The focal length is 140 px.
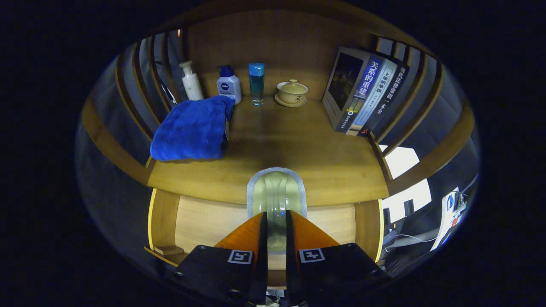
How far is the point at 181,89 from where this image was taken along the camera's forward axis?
0.274 metres

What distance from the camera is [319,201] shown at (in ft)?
0.750

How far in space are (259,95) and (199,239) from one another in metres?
0.476

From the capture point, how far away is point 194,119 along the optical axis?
0.240 m

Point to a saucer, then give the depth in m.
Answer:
(291, 105), 0.360 m

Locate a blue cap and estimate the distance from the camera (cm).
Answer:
(227, 71), 26.2 cm

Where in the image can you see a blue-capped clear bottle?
(256,83)

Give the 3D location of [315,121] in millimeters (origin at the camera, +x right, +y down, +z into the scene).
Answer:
(102, -117, 352)

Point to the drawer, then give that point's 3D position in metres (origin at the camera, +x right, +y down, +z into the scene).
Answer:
[204,221], at (-0.188, 0.188, 0.296)

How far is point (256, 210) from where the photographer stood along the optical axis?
15.9cm

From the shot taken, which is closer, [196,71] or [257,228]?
[257,228]

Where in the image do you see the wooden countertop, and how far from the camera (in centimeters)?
(307, 149), 29.3 centimeters

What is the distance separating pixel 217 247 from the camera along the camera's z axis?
6.3 centimetres

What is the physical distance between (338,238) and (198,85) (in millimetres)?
619

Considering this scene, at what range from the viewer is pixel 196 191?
8.64 inches

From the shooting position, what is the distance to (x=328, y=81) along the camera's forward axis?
1.147ft

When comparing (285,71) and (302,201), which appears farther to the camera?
(285,71)

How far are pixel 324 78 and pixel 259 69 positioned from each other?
0.687 feet

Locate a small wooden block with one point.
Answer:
(164,250)

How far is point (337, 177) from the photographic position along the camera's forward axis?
10.15 inches

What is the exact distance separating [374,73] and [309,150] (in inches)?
9.50

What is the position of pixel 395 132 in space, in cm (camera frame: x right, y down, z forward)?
(27.0, -6.9, 22.7)

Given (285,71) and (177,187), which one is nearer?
(177,187)
